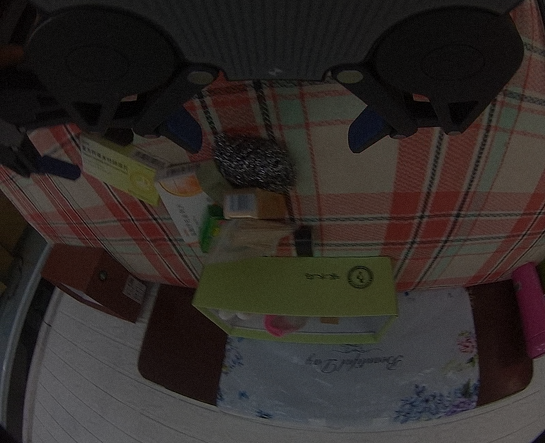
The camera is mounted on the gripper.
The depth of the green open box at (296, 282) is 32.9 cm.
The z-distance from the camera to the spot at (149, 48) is 4.4 cm.
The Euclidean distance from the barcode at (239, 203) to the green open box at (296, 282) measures 17.4 cm.
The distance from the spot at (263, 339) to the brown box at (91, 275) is 37.5 cm.
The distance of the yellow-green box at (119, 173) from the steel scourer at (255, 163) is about 17.5 cm.
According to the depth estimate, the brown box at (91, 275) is 41.2 cm from the camera.
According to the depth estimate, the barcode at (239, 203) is 19.9 cm from the camera.
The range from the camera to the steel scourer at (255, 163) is 20.1 cm.
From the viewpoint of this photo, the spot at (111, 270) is 46.8 cm away.
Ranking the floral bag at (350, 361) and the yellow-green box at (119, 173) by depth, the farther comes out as the floral bag.
